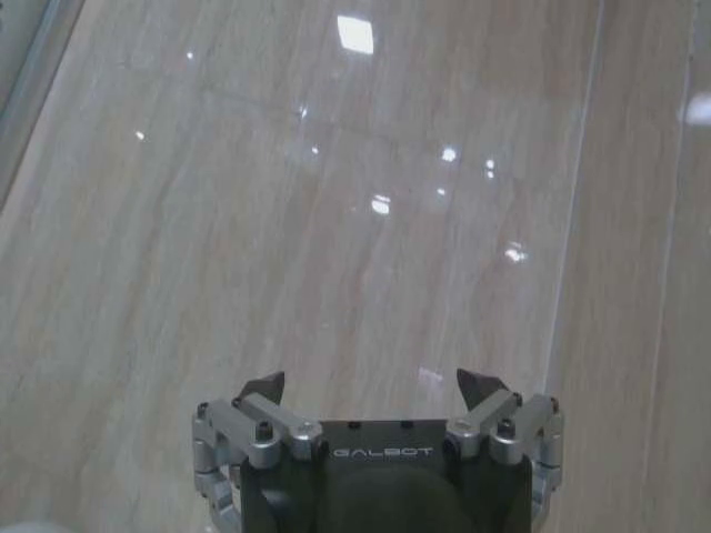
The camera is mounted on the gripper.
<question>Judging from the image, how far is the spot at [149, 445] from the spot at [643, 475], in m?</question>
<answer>0.691 metres</answer>
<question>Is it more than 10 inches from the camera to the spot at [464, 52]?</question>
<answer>yes</answer>
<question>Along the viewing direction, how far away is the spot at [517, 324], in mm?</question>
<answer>564 millimetres</answer>
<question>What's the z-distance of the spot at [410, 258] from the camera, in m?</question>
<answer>0.618 metres</answer>
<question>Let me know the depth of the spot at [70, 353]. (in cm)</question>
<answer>67.1 centimetres</answer>
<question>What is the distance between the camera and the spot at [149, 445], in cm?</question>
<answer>61.9 centimetres</answer>
